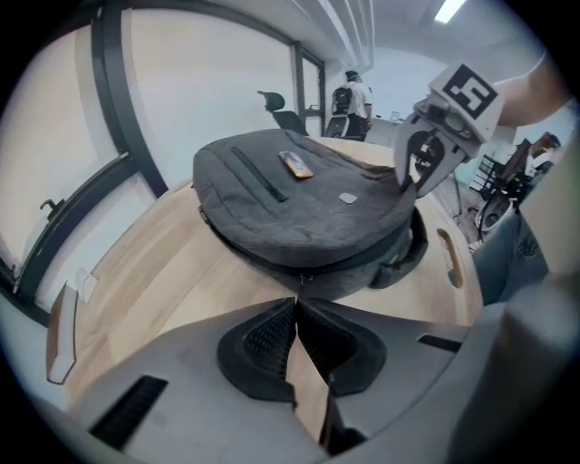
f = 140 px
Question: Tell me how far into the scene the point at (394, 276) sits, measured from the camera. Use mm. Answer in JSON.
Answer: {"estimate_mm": 116}

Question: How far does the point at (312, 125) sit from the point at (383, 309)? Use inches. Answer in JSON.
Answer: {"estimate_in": 88.5}

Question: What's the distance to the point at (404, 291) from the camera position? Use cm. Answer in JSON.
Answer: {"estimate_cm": 11.9}

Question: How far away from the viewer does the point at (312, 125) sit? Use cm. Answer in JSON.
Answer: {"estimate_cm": 166.8}

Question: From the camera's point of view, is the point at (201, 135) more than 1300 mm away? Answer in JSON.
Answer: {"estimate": false}

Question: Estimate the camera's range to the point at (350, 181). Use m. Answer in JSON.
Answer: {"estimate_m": 0.223}

